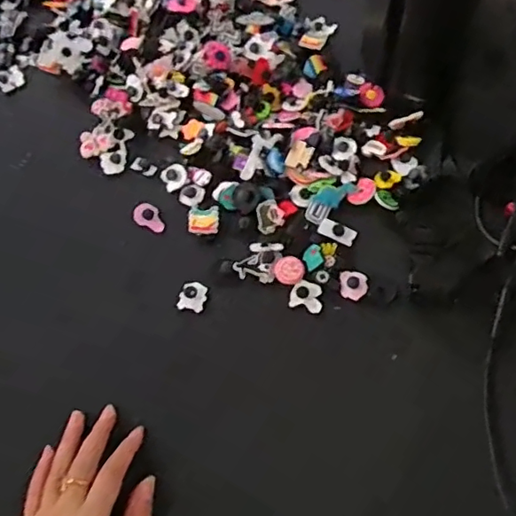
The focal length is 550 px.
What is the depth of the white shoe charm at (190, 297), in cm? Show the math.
Endpoints: (196, 281), (189, 310)
Actual size ≈ 2.7 cm
Apparent size = √((196 - 189)² + (310 - 281)²) = 30 px
Distance from the camera = focal length × actual size / apparent size = 550 × 2.7 / 30 = 49.5 cm
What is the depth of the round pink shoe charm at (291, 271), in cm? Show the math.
Endpoints: (272, 270), (305, 270)
Actual size ≈ 3.0 cm
Apparent size = 305 - 272 = 33 px
Distance from the camera = focal length × actual size / apparent size = 550 × 3.0 / 33 = 50.0 cm
